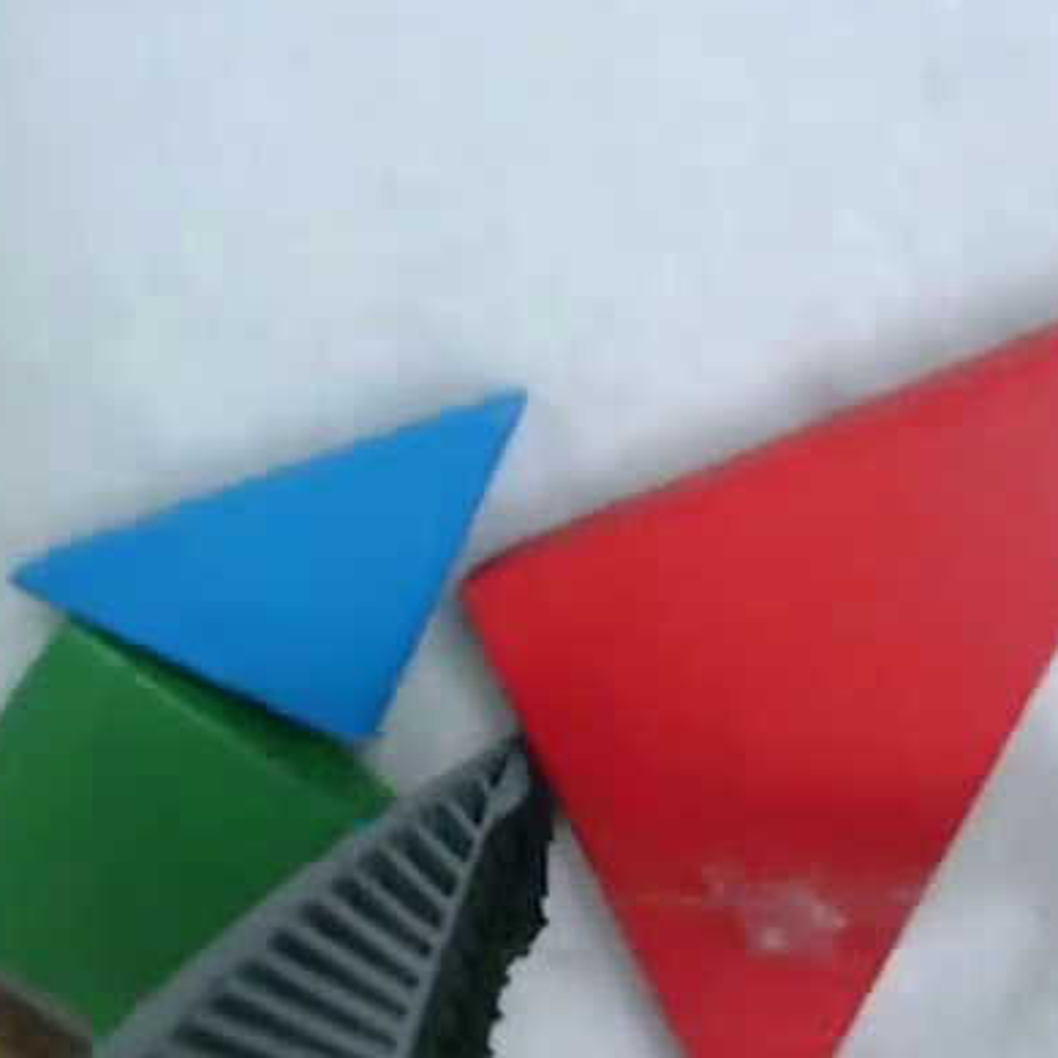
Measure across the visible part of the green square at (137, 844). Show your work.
Physical size ≈ 3.6 cm
Edges: (34, 1003), (232, 700)
Size in pixels = √((232 − 34)² + (1003 − 700)²) = 362 px
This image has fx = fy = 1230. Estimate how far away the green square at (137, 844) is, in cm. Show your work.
Depth = focal length × physical size ÷ size in pixels = 1230 × 3.6 ÷ 362 = 12.2 cm
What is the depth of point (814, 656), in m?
0.109
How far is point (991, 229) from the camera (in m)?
0.105
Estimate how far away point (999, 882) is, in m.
0.125
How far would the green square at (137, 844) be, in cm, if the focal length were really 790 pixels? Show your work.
Depth = focal length × physical size ÷ size in pixels = 790 × 3.6 ÷ 362 = 7.9 cm
